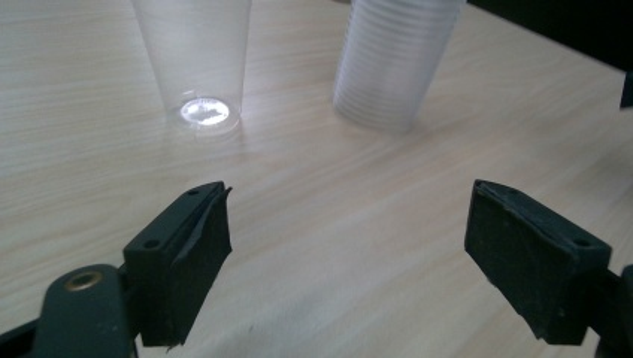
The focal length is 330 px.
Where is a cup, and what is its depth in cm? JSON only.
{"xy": [399, 29], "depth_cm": 19.4}
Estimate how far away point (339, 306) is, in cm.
14.7
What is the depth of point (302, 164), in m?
0.209
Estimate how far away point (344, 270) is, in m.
0.161
